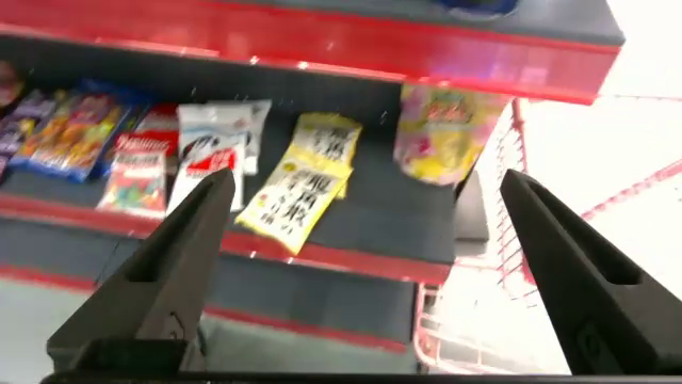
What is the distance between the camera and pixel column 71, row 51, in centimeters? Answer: 76.3 cm
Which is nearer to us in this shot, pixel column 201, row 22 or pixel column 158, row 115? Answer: Pixel column 201, row 22
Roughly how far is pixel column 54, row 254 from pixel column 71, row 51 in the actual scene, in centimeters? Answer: 64.2 cm
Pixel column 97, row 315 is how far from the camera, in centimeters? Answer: 6.8 cm
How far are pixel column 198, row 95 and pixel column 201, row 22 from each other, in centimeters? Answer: 58.1 cm
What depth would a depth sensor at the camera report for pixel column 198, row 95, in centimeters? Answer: 78.8 cm
